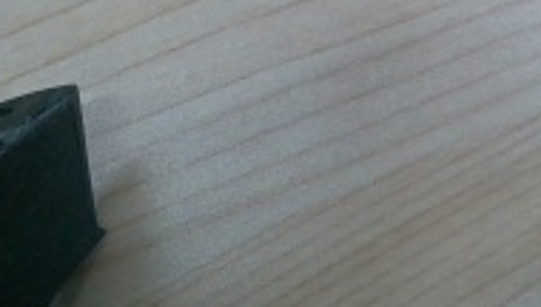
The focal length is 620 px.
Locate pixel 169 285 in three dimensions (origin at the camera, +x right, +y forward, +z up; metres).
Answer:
(-0.016, 0.102, -0.021)

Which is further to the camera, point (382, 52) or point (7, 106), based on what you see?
point (382, 52)

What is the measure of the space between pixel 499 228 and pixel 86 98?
0.076 metres

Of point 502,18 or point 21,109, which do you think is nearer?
point 21,109

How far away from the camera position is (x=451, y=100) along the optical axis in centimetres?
10.9

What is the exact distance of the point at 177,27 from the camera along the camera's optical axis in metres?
0.118

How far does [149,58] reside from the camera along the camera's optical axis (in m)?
0.116

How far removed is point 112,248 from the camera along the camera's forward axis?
105 mm

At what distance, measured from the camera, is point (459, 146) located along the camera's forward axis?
10.6 centimetres

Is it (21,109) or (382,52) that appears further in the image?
(382,52)

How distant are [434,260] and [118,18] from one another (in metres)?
0.073

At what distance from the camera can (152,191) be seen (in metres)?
0.108

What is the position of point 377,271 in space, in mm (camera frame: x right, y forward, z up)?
(17, 100, -19)

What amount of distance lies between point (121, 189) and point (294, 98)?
3.3 centimetres

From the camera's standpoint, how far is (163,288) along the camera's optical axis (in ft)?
0.336

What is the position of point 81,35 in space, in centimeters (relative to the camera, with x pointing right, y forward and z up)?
(-3.5, 11.9, 2.2)

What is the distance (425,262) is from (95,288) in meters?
0.053

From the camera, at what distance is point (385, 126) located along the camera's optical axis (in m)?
0.108

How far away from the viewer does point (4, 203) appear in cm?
7.1

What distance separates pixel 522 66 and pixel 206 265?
6.6cm

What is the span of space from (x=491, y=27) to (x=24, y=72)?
8.7 cm
